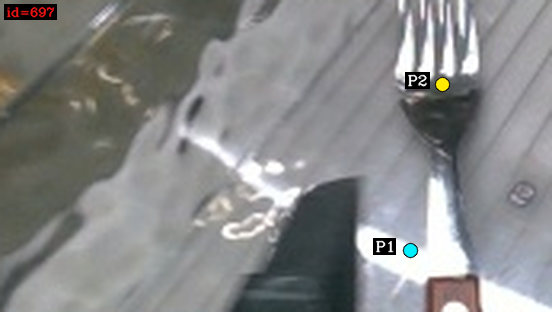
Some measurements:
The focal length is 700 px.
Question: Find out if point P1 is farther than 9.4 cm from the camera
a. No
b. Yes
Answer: b

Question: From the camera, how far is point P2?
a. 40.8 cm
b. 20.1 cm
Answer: b

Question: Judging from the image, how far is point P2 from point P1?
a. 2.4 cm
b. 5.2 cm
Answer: b

